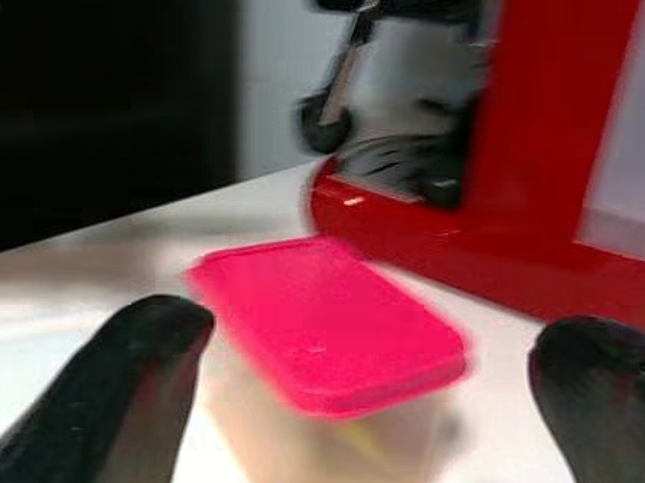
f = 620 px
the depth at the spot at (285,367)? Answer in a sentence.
That's 6.7 in.

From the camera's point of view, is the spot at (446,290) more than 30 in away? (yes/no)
no

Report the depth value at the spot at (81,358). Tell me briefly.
Estimated at 2.9 in.

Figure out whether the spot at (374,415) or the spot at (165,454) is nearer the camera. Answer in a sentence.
The spot at (165,454) is in front.

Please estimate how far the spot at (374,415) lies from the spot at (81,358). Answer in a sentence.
My estimate is 5.0 in.

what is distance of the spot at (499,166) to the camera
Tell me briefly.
Depth: 13.2 in.

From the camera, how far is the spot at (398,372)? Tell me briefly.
Estimated at 6.8 in.

